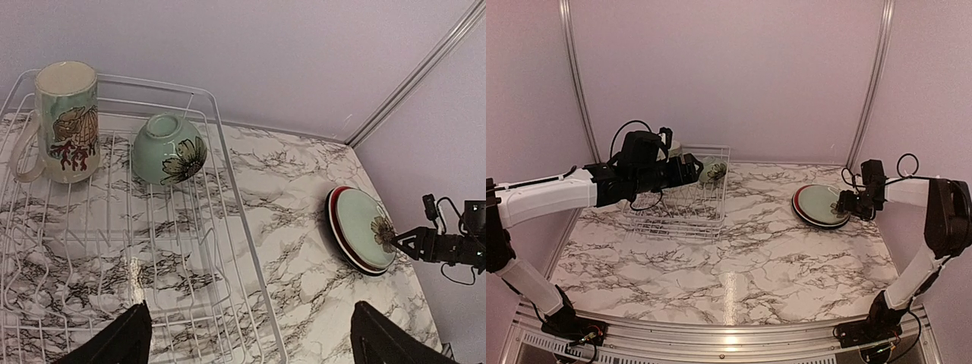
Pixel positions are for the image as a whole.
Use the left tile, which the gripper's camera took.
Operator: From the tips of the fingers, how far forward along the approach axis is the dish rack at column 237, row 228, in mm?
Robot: 286 mm more.
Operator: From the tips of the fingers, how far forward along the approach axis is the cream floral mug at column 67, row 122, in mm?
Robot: 169 mm more.
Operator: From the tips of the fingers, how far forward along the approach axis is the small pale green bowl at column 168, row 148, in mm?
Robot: 258 mm more.
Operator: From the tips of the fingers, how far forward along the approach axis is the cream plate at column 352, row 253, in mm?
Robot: 295 mm more.
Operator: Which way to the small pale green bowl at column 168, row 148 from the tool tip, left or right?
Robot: Left.
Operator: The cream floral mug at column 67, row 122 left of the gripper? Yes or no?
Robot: yes
